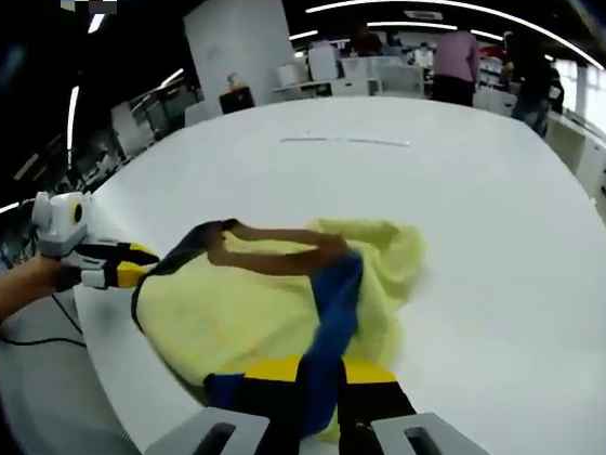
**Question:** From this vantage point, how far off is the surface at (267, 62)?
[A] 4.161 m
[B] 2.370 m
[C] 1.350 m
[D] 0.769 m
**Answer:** [B]

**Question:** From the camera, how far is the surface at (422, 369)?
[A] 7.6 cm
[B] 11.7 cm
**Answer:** [B]

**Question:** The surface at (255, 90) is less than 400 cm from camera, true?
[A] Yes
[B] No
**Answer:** [A]

